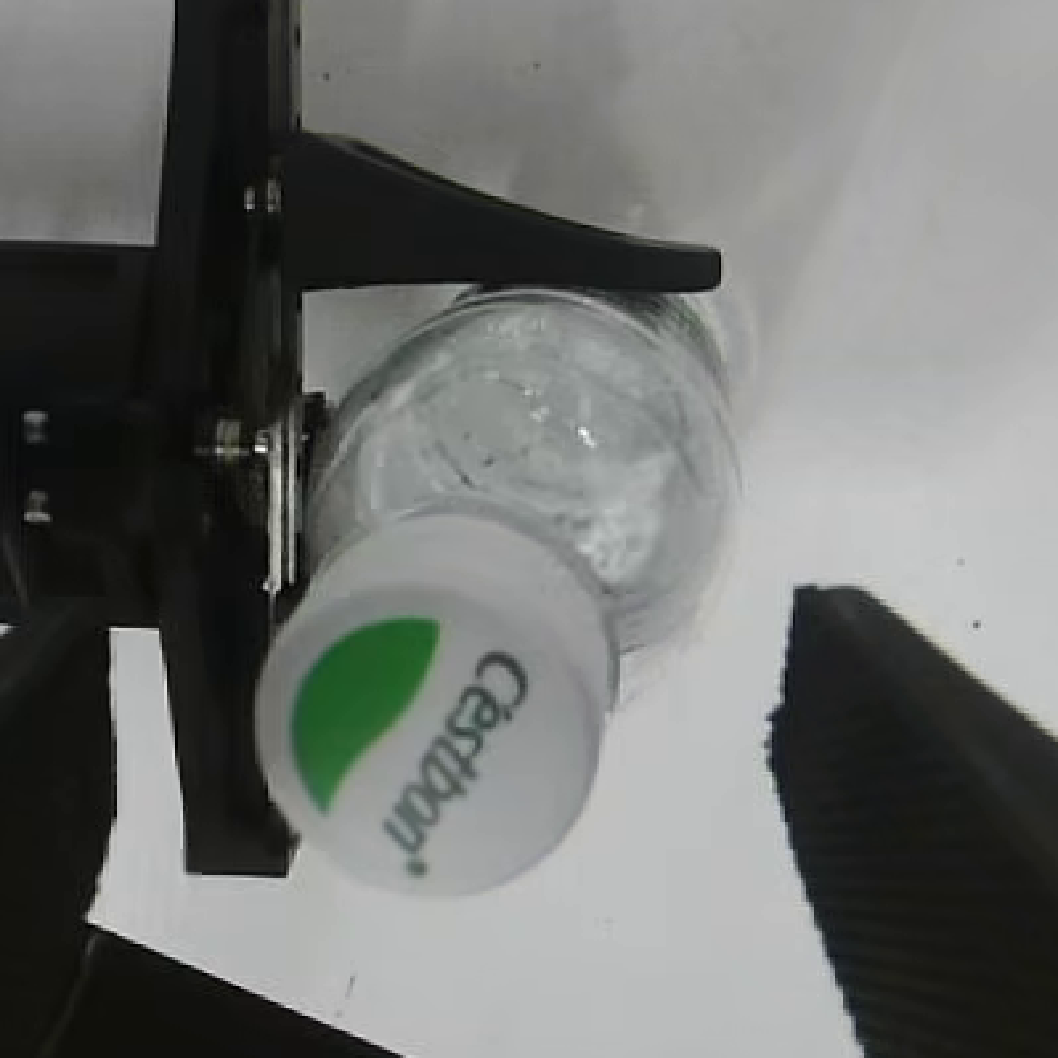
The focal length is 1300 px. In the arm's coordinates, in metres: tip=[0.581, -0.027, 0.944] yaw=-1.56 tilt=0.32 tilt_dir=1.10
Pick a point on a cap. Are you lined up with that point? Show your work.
Cap: pixel (436, 733)
Spot straight below the gripper: (450, 690)
Error right in the picture ≈ 0.002 m
Error up in the picture ≈ 0.001 m
Picture right, in the arm's axes = (cos(yaw), sin(yaw)) = (cos(-1.56), sin(-1.56)) = (0.011, -1.000)
Picture up, in the arm's axes = (-sin(yaw), cos(yaw)) = (1.000, 0.011)
Move = error right · picture right + error up · picture up = 0.002 · (0.011, -1.000) + 0.001 · (1.000, 0.011) = (0.001, -0.002) m
Goal = tip + move = (0.581, -0.027) + (0.001, -0.002) = (0.582, -0.029) m
Length of the move = √(0.001² + (-0.002)²) = 0.002 m
Lined up (within 0.02 m)? 0.002 < 0.02, so yes
